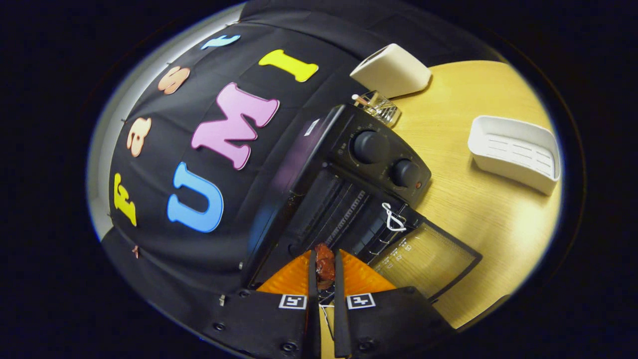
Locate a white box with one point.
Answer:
(394, 70)

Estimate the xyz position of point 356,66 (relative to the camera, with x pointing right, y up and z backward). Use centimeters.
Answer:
(18.1, 75.7, -64.3)

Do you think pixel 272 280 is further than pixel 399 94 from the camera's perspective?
No

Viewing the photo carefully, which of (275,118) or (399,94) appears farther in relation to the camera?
(275,118)

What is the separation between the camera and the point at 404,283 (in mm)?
171

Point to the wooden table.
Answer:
(473, 209)

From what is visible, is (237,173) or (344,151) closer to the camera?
(344,151)

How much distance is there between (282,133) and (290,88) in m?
0.255

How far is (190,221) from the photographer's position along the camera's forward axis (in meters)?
0.569

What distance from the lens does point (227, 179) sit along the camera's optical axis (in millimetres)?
614

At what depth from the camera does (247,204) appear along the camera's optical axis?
65.5 centimetres

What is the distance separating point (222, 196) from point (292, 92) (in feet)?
2.001

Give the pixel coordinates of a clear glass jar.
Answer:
(381, 106)

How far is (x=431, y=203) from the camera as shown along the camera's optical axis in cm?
21.0

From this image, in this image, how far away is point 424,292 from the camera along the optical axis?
0.136 metres

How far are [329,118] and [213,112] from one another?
68.1cm

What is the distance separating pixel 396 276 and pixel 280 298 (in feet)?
0.683

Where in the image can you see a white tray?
(516, 152)

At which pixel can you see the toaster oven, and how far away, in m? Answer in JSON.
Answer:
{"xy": [349, 199], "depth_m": 0.304}

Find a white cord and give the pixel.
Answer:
(393, 221)

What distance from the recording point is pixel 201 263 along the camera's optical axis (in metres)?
0.568

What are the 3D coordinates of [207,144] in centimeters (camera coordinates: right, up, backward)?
(-50.3, 20.6, -55.6)

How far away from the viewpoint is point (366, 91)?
2.243 ft
